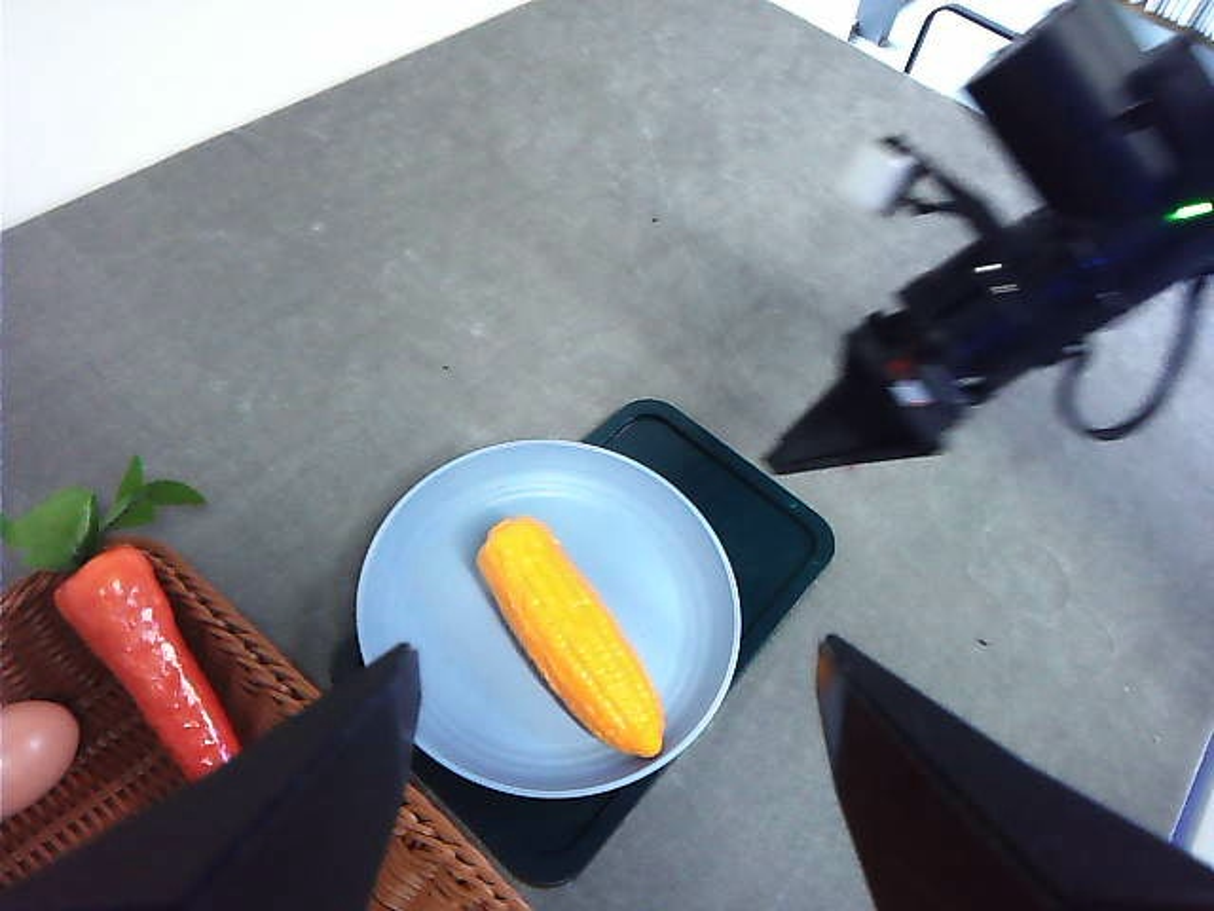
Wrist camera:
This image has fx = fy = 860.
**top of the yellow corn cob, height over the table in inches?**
2.0

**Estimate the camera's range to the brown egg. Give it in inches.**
14.4

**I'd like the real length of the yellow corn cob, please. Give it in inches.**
5.6

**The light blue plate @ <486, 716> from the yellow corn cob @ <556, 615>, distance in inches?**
2.5

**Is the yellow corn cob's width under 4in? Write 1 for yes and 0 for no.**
1

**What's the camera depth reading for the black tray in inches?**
20.9

